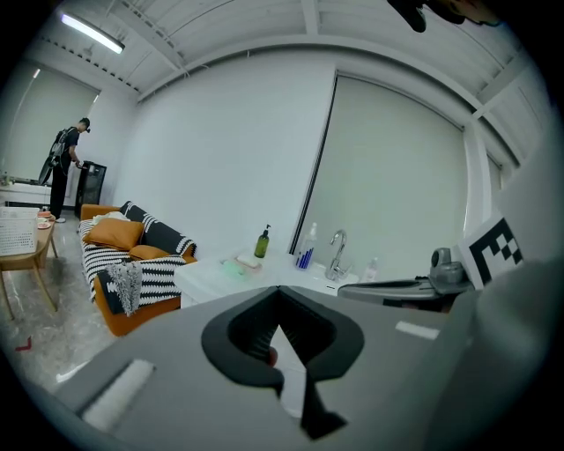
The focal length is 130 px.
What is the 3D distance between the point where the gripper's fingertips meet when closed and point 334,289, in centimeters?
59.4

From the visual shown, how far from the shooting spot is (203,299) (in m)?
0.283

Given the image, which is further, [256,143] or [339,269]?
[256,143]

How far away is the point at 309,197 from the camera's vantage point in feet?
2.917

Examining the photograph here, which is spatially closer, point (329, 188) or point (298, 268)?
point (298, 268)

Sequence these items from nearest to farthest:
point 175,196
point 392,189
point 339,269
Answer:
point 339,269
point 392,189
point 175,196

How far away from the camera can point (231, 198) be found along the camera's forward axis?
83.3cm

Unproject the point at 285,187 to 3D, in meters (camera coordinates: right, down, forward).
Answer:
(0.041, -0.209, 0.758)

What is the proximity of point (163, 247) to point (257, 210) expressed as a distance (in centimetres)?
81.5

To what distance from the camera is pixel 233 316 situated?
0.055 meters

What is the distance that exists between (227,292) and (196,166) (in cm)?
103.2

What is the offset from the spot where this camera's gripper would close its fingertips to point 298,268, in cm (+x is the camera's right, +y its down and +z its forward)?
(8.9, 17.5, 53.3)

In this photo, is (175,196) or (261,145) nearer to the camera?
(261,145)

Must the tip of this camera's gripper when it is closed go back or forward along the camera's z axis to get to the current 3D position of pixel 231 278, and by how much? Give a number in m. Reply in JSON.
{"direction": "forward", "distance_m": 0.282}

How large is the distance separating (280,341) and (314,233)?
0.461 metres

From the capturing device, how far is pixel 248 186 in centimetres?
80.8

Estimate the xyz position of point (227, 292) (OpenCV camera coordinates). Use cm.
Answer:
(-13.5, 18.5, 31.5)

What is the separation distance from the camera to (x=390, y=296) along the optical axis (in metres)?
0.080

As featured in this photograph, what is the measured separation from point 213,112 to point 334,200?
1291 mm

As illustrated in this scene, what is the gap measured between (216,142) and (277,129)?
48.9cm

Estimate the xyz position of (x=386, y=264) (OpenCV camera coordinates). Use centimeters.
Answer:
(76.5, 29.8, 77.1)

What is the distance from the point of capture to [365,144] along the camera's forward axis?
2.655 feet

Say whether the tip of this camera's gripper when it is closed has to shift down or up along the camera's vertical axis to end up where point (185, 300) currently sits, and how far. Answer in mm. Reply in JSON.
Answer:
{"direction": "down", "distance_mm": 192}

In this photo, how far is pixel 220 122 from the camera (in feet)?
2.934

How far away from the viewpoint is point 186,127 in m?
0.998

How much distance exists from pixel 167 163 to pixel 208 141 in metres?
0.542

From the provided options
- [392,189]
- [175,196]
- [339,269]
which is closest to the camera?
[339,269]
